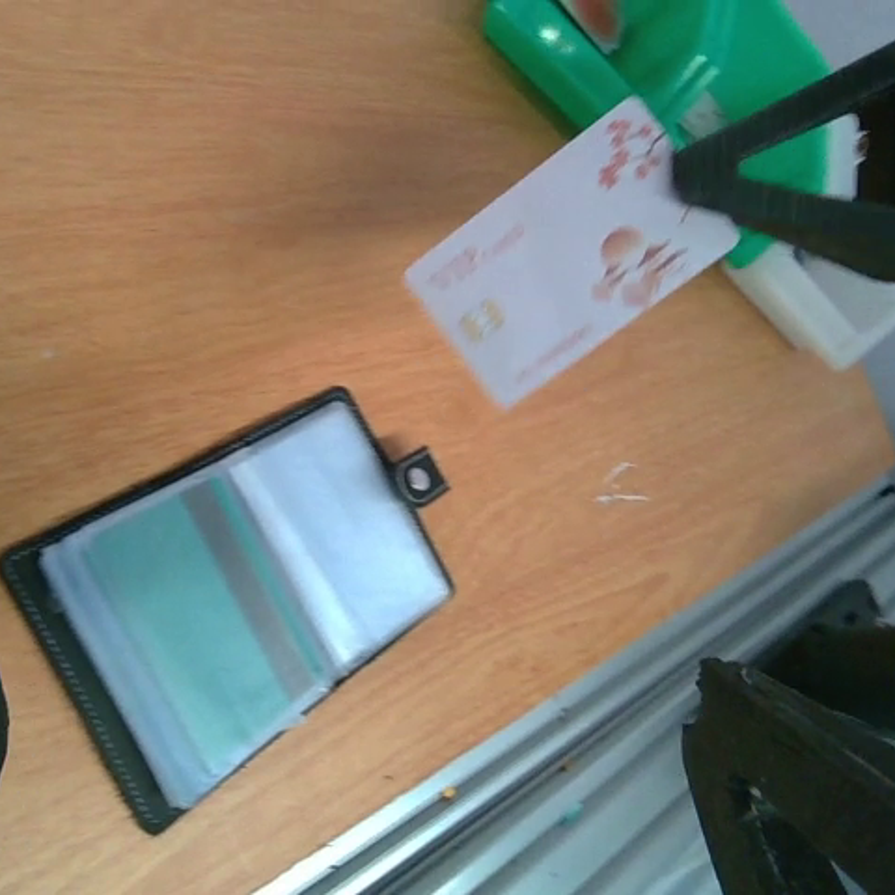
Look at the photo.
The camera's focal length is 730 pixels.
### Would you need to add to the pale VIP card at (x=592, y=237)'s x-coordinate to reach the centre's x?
no

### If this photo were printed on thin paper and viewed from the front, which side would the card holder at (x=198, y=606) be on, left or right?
left

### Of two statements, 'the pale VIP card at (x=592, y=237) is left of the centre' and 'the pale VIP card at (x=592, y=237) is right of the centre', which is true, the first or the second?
the second

